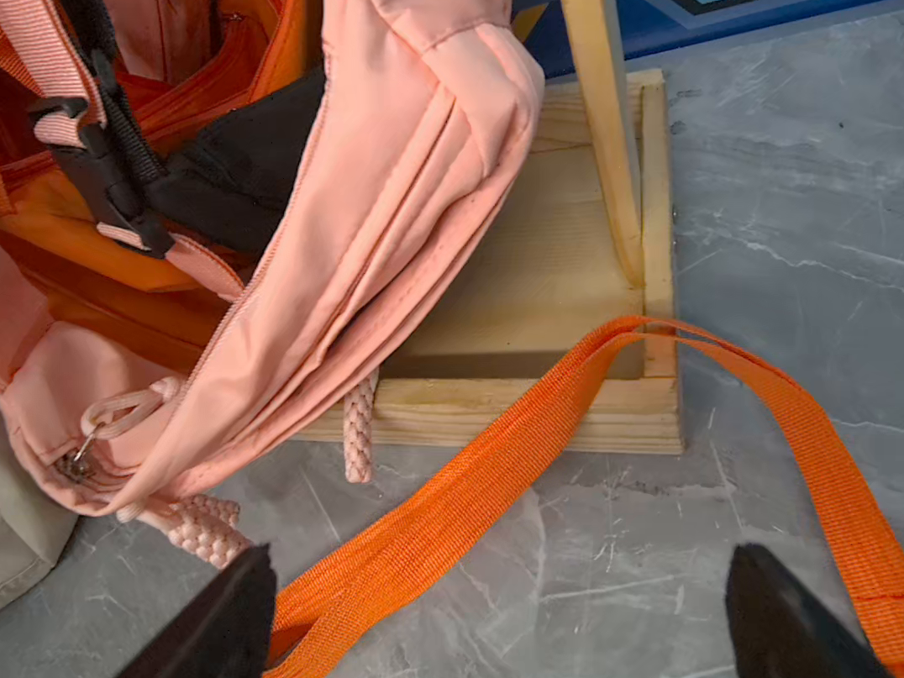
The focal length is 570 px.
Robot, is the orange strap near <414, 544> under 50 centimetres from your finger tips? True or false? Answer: true
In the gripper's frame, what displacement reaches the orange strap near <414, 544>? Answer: left: 4.4 centimetres; down: 15.0 centimetres; forward: 12.3 centimetres
